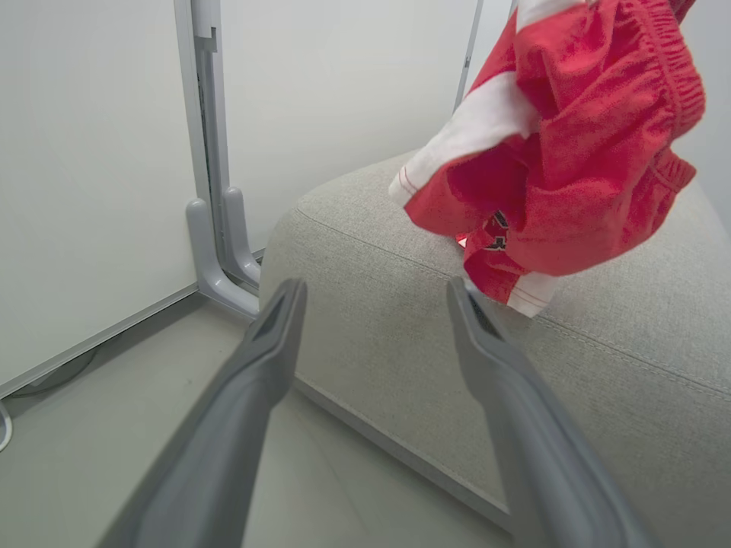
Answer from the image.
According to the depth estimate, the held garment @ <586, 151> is 16.8 cm from the camera.
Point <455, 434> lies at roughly 37.8 cm from the camera.
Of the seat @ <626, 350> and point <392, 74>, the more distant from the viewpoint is point <392, 74>.
